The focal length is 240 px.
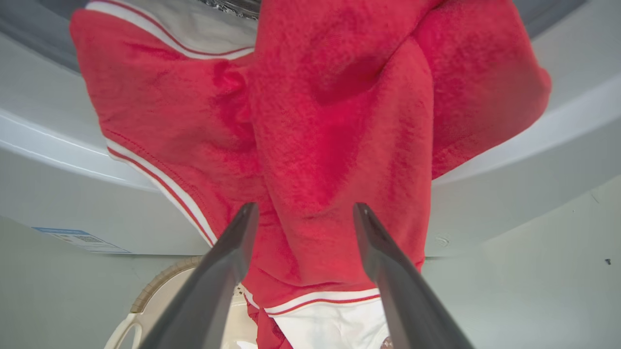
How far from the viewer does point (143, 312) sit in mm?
228

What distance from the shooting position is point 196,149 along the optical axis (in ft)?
0.45

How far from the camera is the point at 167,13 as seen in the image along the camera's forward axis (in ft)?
0.40

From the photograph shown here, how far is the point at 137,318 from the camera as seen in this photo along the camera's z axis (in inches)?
8.85

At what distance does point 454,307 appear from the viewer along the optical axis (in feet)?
1.41

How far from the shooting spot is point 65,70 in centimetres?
13.6
